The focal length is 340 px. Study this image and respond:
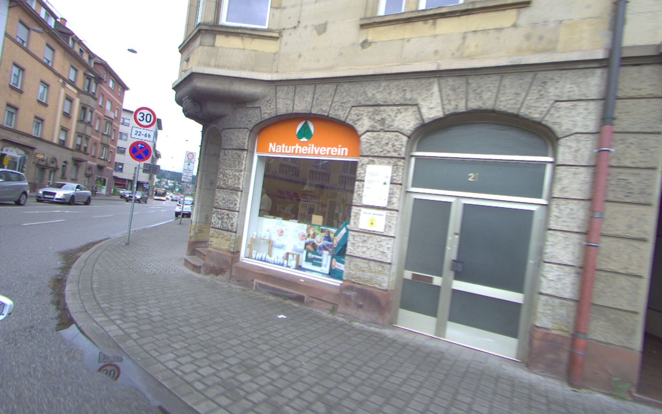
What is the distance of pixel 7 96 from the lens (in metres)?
26.9

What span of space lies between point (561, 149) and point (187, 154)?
1962 cm

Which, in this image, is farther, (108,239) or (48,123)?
(48,123)

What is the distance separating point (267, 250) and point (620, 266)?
5.68 metres

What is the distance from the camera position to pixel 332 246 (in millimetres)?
6198

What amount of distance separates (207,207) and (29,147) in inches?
1322

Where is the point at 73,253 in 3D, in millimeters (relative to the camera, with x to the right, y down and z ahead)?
(-6130, 835, 8057)

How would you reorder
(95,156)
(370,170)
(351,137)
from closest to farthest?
(370,170) < (351,137) < (95,156)

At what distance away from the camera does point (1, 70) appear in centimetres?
2587

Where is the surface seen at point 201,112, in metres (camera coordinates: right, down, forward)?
(-2.70, -2.05, 6.99)

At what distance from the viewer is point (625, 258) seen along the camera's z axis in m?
3.80

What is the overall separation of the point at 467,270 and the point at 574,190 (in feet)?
5.36

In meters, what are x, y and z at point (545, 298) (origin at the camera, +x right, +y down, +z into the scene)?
(2.59, 0.97, 4.13)

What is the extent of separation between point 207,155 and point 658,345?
9.70 m

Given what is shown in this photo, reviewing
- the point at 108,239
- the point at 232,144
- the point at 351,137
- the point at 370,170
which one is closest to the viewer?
the point at 370,170

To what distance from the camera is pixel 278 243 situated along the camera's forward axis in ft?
22.8

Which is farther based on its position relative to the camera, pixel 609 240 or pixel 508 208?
pixel 508 208

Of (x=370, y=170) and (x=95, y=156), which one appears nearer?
(x=370, y=170)

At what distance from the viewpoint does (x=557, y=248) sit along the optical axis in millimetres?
4132

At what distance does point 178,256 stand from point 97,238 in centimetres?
416

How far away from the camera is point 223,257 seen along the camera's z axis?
662cm

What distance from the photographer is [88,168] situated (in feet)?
142

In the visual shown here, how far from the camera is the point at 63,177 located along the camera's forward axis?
38036 millimetres
